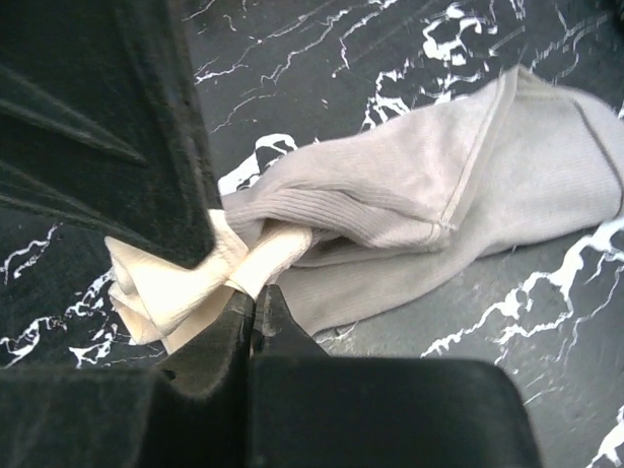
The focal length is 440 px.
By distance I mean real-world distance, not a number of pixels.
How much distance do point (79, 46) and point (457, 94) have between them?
208 millimetres

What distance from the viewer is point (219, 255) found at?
0.126m

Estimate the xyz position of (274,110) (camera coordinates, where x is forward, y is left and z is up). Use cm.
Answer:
(23.5, 2.0, 6.6)

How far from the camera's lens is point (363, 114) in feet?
0.776

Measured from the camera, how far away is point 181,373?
73 mm

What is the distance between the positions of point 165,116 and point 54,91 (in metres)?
0.022

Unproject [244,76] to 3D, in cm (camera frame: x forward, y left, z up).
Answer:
(24.2, 3.8, 8.7)

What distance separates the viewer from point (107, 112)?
0.089 metres

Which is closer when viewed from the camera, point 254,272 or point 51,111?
point 51,111

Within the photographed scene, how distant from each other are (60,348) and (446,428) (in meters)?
0.202

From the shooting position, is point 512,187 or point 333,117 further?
point 333,117

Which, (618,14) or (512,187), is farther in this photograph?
(618,14)

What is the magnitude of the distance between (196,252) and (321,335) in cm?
9.5

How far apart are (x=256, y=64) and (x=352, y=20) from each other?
0.063 meters

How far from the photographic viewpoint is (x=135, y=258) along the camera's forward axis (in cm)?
12.1

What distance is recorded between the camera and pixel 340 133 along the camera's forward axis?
23.2cm

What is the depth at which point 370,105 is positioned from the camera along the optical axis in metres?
0.239

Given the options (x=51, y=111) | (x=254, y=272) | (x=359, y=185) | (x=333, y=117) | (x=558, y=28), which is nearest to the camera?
(x=51, y=111)

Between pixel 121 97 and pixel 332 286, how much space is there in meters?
0.130

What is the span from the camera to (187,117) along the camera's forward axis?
0.323 feet

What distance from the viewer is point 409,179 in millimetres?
189

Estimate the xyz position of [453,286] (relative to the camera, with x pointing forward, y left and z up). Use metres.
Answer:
(0.207, -0.064, -0.024)

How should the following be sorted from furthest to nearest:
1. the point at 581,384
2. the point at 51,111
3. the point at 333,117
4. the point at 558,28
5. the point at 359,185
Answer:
the point at 558,28 → the point at 333,117 → the point at 581,384 → the point at 359,185 → the point at 51,111
